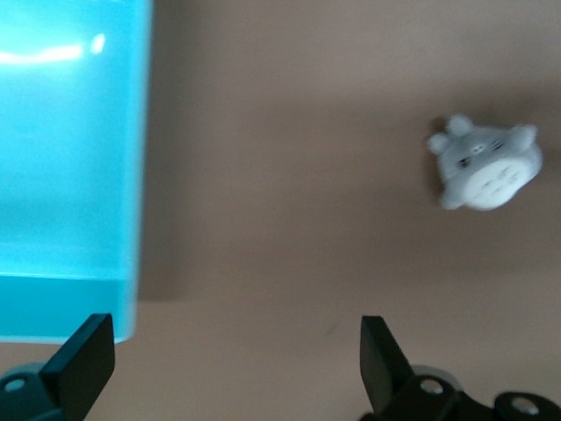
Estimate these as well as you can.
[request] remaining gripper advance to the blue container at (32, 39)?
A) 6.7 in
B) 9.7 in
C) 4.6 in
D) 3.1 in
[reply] B)
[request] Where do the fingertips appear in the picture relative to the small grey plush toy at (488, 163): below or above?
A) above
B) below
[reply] B)
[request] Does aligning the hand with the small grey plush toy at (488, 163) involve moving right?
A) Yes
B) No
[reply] A)
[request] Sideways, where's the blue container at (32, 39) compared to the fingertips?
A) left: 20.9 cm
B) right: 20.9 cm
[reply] A)
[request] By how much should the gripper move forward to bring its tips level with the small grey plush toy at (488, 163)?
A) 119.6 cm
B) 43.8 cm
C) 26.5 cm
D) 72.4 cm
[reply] C)
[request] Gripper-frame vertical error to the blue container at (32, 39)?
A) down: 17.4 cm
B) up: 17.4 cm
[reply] B)
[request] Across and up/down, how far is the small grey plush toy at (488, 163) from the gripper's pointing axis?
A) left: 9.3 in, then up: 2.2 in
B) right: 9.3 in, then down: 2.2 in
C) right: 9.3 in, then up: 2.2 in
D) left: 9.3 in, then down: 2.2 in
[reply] C)
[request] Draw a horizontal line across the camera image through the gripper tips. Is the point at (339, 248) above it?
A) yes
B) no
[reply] A)
